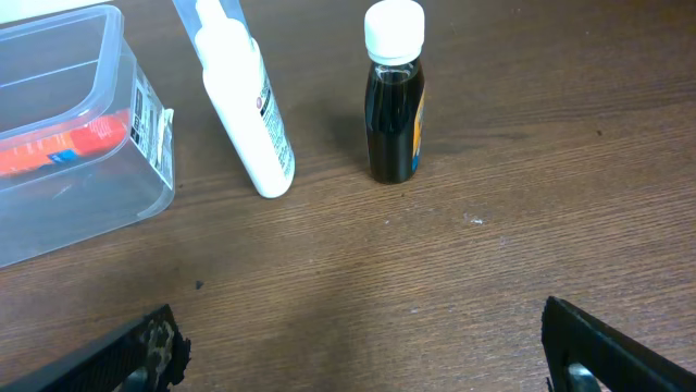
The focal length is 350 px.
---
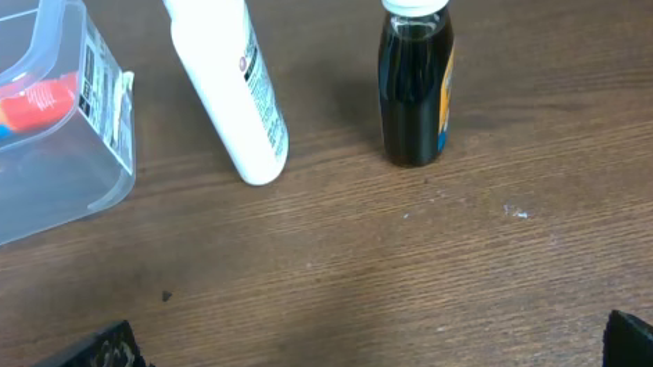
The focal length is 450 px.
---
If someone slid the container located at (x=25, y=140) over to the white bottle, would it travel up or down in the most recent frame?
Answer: up
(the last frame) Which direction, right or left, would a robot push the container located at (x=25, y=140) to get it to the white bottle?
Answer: right
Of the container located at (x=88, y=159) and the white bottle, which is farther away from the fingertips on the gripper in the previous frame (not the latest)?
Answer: the container
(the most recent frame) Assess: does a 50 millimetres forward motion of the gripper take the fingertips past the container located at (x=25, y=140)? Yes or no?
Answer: no
